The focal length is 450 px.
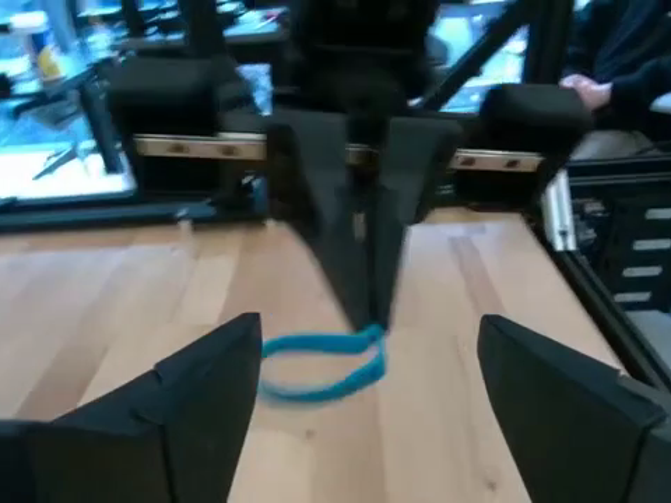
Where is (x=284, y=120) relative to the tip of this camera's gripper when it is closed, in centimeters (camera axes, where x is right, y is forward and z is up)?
(-2.6, 5.1, 6.6)

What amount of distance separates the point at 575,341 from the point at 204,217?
425mm

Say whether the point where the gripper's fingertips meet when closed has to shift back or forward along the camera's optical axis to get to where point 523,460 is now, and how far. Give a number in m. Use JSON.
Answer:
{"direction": "back", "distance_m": 0.023}

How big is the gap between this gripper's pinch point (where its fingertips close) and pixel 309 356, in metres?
0.275

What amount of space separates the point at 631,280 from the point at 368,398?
1.516ft

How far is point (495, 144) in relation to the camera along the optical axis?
0.655 ft

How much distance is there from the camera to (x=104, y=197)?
616 millimetres

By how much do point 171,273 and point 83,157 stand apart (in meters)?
2.818

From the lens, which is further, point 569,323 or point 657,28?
point 657,28

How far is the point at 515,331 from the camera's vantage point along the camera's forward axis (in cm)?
9.5

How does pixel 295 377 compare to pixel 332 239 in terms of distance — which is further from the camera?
pixel 295 377

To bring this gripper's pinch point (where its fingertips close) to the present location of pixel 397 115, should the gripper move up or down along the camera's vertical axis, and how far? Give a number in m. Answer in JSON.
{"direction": "up", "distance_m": 0.076}

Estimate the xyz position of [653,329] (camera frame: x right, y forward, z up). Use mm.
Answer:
(1004, 1434, -246)

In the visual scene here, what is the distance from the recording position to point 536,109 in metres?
0.176

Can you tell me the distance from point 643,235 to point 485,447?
0.422 m

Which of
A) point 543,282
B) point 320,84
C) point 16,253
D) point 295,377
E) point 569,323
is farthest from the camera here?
point 16,253

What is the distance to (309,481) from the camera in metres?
0.287

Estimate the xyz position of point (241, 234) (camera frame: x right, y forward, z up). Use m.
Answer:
(-0.115, 0.547, 0.021)

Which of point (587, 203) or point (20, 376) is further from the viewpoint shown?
point (587, 203)

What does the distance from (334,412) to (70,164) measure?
121.60 inches

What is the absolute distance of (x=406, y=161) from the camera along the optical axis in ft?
0.550

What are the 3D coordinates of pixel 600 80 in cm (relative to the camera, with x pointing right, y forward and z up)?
(70.5, 121.3, 45.6)

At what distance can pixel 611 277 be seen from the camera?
60.3cm

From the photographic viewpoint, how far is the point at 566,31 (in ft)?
1.482

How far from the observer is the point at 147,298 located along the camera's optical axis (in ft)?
1.492

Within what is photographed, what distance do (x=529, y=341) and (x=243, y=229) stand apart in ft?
1.617

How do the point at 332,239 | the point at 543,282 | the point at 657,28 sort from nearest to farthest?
the point at 332,239, the point at 543,282, the point at 657,28
